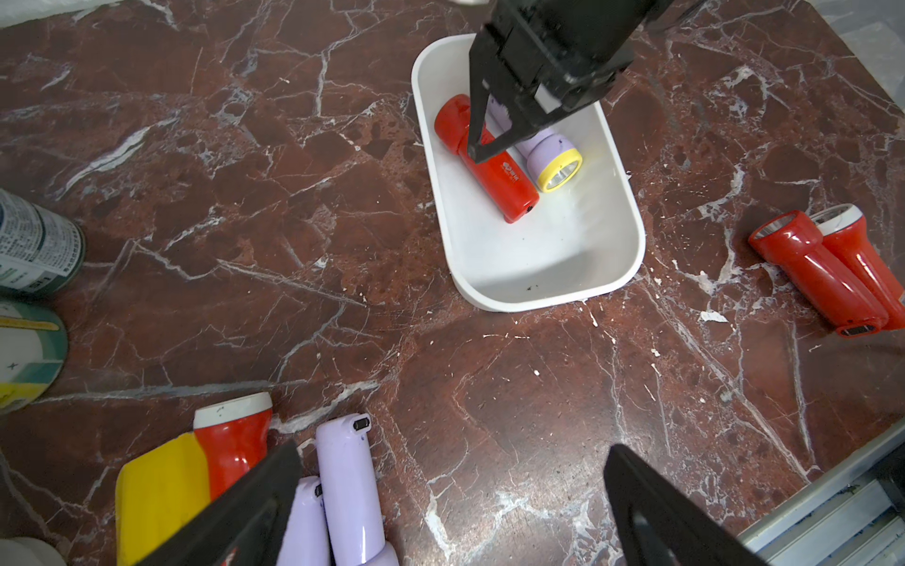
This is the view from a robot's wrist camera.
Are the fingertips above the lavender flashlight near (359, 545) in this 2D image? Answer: yes
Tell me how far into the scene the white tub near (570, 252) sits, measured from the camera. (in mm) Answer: 317
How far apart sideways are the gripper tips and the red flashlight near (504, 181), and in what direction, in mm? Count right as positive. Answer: 49
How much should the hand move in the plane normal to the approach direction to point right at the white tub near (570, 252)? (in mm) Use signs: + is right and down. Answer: 120, 31
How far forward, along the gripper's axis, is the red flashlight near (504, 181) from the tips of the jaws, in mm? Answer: 235
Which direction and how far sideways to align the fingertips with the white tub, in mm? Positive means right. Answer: 120
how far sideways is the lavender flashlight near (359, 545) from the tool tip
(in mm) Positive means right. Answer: -61
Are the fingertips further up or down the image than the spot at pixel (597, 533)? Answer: up
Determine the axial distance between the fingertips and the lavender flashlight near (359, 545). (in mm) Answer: 52
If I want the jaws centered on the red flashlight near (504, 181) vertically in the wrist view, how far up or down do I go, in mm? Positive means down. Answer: -33
